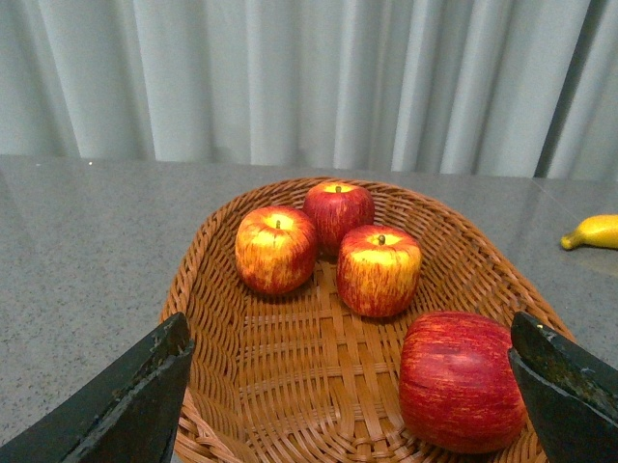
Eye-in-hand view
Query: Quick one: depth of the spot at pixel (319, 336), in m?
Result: It's roughly 0.291 m from the lens.
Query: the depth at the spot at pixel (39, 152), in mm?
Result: About 659 mm.
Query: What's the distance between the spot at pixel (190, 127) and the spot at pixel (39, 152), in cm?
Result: roughly 27.3 cm
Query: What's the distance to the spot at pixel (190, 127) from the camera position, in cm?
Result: 63.7 cm, roughly.
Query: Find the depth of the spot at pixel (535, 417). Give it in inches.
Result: That's 3.5 in.
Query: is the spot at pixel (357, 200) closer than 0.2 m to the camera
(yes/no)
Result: no
